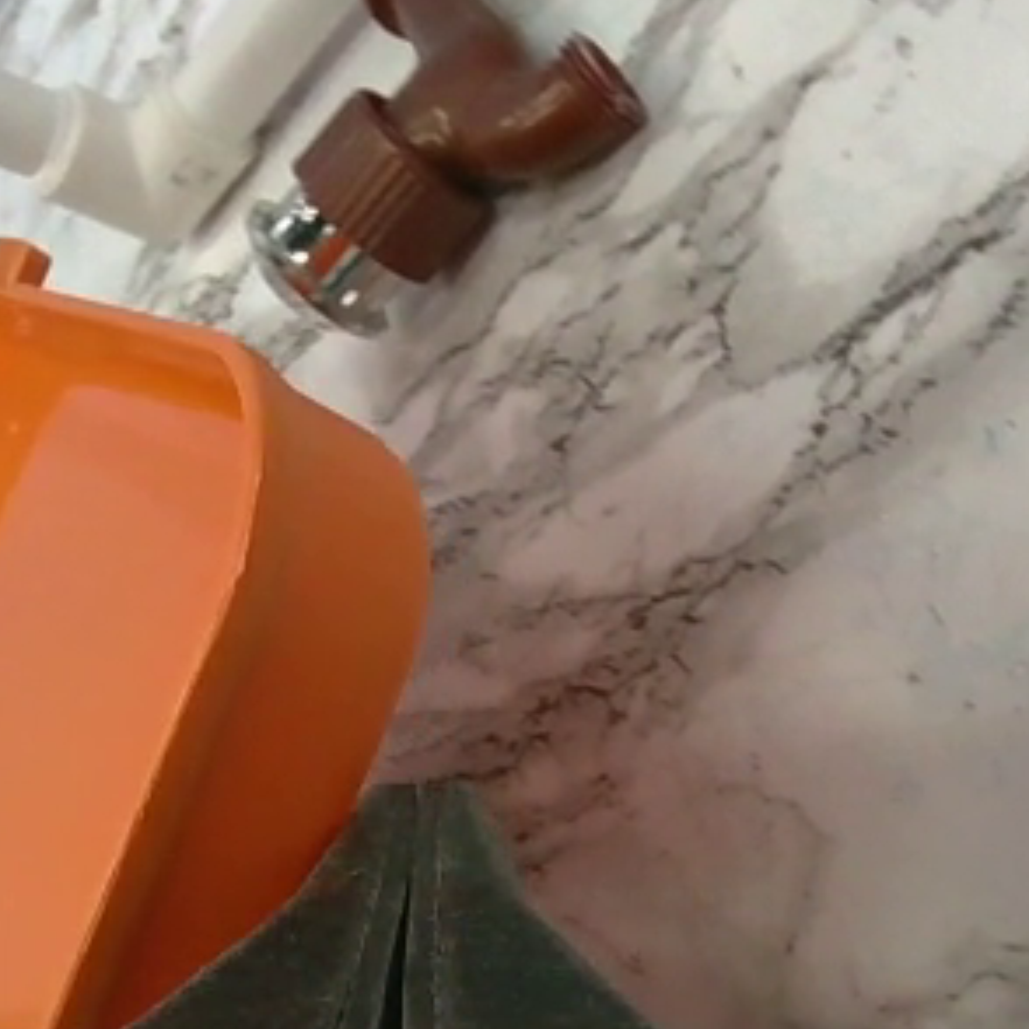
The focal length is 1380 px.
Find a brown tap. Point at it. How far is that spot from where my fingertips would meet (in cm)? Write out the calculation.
Where the fingertips would meet: pixel (422, 819), depth ≈ 14.9 cm
Brown tap: pixel (404, 176), depth ≈ 27.5 cm
Ahead = object depth - fingertip depth = 27.5 - 14.9 = 12.6 cm
Right of the fingertips ≈ -0.9 cm
Down from the fingertips ≈ -11.2 cm
Total distance = sqrt(ahead^2 + right^2 + down^2) = sqrt(12.6^2 + (-0.9)^2 + (-11.2)^2) = 16.9 cm
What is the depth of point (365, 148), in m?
0.277
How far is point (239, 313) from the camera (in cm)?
38.4
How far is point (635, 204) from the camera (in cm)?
25.9
